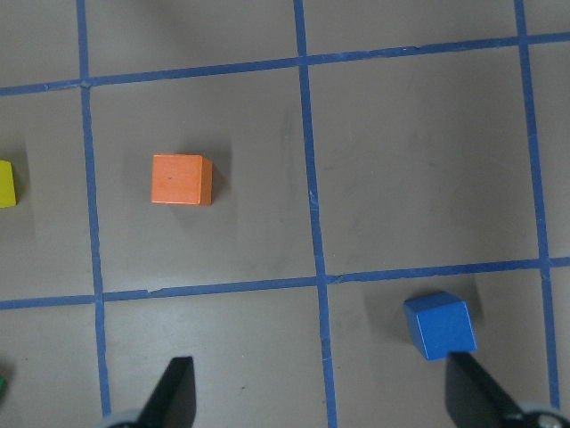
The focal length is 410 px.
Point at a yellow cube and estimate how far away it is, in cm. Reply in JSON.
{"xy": [6, 177], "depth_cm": 44.4}
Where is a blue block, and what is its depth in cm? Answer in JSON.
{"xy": [438, 316], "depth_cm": 39.3}
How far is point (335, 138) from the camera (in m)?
0.447
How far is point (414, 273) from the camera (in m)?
0.443
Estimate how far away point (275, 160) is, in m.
0.449
